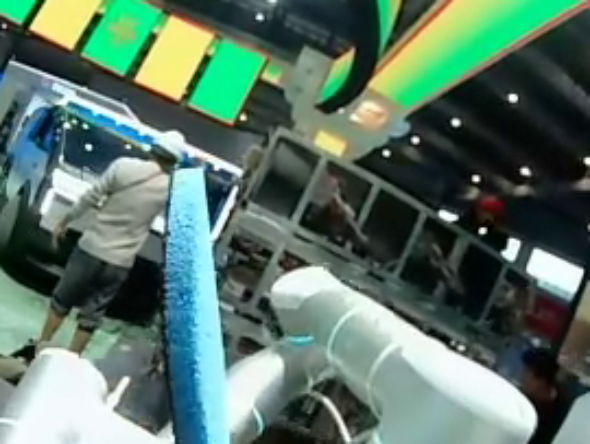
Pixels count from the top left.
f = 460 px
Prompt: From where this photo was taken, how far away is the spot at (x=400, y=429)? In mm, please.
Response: Approximately 326mm.

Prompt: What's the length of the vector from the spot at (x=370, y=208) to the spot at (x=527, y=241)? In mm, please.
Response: Approximately 5237mm.

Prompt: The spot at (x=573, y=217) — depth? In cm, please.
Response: Approximately 653.3cm.

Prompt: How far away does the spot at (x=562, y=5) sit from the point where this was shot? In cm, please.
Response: Approximately 365.1cm.

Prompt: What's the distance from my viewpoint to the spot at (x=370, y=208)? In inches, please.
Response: Approximately 93.5in.

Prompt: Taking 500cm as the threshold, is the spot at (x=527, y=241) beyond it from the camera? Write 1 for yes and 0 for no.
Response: 1

